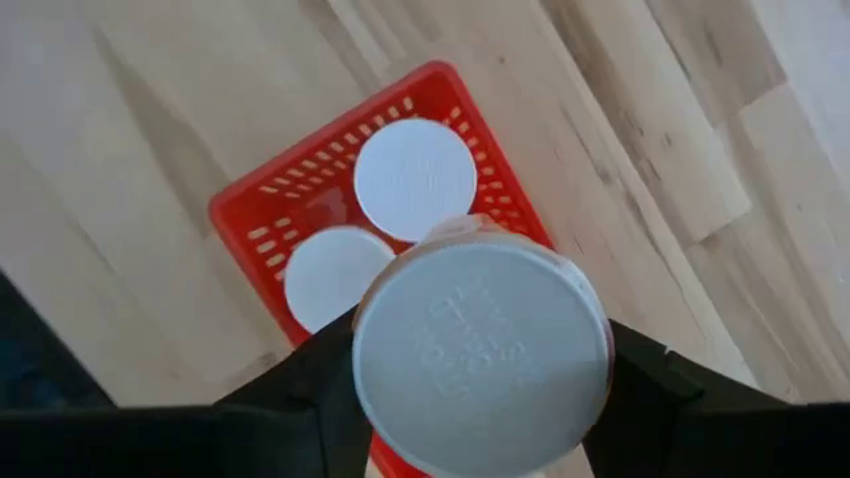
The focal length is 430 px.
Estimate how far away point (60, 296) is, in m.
0.233
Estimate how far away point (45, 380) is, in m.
0.231
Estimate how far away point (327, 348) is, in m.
0.076
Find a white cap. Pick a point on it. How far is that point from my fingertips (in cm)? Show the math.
Where the fingertips would meet: pixel (474, 314), depth ≈ 10.9 cm
White cap: pixel (478, 359), depth ≈ 7.5 cm
Ahead = object depth − fingertip depth = 7.5 − 10.9 = -3.4 cm
Right of the fingertips ≈ -0.2 cm
Down from the fingertips ≈ 0.2 cm
Total distance = √(ahead² + right² + down²) = √((-3.4)² + (-0.2)² + 0.2²) = 3.4 cm
